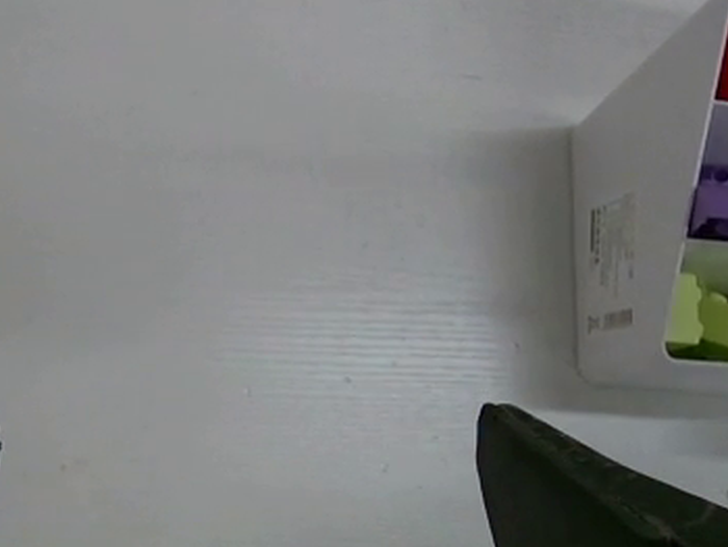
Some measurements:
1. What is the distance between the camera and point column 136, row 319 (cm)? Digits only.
37.2
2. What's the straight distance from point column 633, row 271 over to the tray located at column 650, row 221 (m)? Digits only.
0.024
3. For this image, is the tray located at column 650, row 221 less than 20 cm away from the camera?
no
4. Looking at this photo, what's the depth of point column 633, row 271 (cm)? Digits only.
38.3
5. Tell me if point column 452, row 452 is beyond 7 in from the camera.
yes
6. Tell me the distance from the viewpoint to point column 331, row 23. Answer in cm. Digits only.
44.0
